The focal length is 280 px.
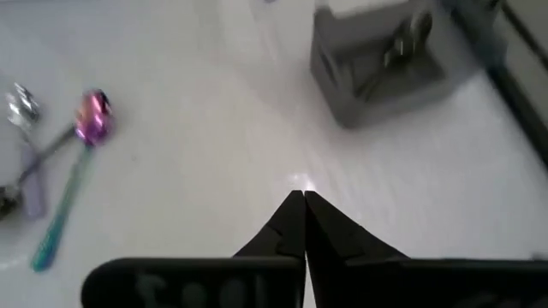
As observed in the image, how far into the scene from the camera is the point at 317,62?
1.163 ft

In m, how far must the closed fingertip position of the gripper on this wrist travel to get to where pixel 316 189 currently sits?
0.222

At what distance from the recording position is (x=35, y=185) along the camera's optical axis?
31.2 cm

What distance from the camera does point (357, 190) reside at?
0.329 metres

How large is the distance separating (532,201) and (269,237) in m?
0.408

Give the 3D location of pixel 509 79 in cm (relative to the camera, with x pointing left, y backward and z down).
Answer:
(-33.4, -39.4, -11.0)

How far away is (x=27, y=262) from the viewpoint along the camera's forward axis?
0.936 ft

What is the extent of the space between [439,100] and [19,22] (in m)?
0.590

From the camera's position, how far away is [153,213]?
1.014 feet

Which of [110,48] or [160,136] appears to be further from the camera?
[110,48]

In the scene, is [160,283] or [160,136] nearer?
[160,283]

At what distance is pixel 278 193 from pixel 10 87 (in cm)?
37.0

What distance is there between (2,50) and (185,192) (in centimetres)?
32.9

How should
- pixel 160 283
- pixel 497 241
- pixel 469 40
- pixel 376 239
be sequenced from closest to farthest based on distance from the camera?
1. pixel 160 283
2. pixel 376 239
3. pixel 497 241
4. pixel 469 40

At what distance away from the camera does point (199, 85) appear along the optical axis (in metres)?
0.370

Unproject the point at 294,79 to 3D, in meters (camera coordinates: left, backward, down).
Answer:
(-0.025, -0.380, -0.106)

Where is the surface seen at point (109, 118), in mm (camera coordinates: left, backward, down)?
(201, -332, -46)

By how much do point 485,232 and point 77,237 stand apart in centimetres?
45.6

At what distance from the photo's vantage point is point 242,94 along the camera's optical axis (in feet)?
1.207

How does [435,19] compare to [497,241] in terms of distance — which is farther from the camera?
[435,19]

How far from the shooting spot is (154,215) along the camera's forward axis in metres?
0.308

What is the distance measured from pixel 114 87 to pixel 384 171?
1.185 ft

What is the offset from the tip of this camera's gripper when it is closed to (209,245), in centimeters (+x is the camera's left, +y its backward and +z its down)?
(8.3, -19.0, 7.8)

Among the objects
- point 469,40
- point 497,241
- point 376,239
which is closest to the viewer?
point 376,239

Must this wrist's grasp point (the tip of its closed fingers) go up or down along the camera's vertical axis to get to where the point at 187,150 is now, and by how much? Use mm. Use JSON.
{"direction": "up", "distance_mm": 27}

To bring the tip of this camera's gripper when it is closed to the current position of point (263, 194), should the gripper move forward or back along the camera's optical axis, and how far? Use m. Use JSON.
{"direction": "forward", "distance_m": 0.213}

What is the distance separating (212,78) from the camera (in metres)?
0.375
